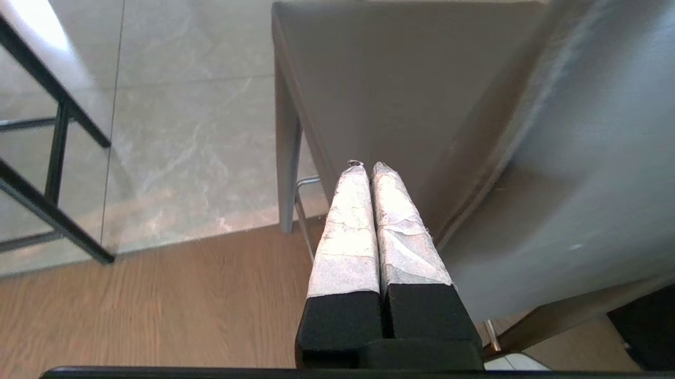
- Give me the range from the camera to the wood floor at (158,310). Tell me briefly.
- Maybe 74.1 centimetres.
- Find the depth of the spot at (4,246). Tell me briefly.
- Close to 64.3 centimetres.
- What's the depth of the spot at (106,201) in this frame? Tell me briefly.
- 86.9 centimetres.
